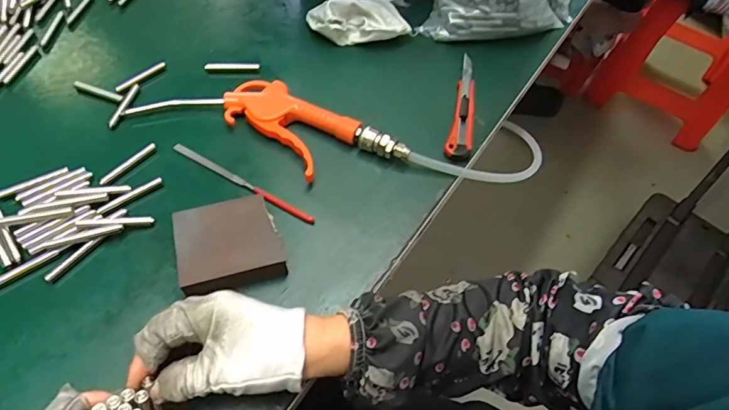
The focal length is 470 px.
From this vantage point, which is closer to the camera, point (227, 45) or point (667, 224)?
point (227, 45)

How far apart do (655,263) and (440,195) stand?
3.446 ft

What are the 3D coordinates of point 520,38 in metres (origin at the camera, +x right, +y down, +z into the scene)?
(0.193, -0.206, 0.576)

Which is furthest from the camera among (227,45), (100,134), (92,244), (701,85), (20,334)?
(701,85)

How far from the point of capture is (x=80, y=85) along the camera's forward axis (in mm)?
482

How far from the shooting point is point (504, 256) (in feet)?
5.181

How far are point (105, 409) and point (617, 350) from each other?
302mm

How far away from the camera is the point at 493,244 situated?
61.93 inches

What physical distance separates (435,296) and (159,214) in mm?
250

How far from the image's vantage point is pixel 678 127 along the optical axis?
1.683 metres

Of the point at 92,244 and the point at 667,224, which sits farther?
the point at 667,224

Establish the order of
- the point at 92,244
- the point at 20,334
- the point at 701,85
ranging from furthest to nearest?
the point at 701,85 > the point at 92,244 > the point at 20,334

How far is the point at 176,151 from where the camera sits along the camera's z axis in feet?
1.475

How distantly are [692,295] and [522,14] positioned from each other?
1.104 meters

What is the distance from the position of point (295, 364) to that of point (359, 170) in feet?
0.699

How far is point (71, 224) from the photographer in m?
0.383

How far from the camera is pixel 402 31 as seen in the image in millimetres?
539

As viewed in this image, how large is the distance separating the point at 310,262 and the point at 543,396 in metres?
0.204

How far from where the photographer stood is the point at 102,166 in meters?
0.430

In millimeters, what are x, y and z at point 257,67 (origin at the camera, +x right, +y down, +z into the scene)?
(-119, -153, 519)

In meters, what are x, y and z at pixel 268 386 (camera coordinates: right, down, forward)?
(-0.059, 0.112, 0.287)

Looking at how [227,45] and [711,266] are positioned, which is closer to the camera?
[227,45]

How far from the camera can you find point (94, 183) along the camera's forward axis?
42.0 cm
